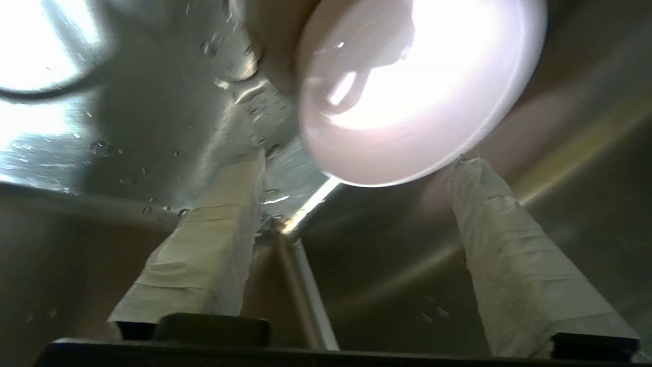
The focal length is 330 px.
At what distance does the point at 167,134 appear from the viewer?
0.20 metres

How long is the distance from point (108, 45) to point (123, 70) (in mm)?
12

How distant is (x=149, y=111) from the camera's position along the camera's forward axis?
18.0 centimetres

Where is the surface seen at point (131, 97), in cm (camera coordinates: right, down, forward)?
(-10.3, -4.6, 17.2)

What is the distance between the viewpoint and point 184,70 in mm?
171

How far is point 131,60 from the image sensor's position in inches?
6.30

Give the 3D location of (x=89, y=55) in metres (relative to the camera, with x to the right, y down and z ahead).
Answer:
(-0.113, -0.061, 0.154)

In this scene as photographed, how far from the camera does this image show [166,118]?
18.6 centimetres

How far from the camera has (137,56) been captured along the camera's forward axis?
0.525 feet

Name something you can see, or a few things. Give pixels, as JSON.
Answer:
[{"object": "pink bowl", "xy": [417, 86]}]

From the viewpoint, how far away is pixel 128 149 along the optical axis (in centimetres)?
19.5

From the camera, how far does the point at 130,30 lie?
15.3 centimetres

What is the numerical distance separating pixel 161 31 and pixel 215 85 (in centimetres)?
3.7
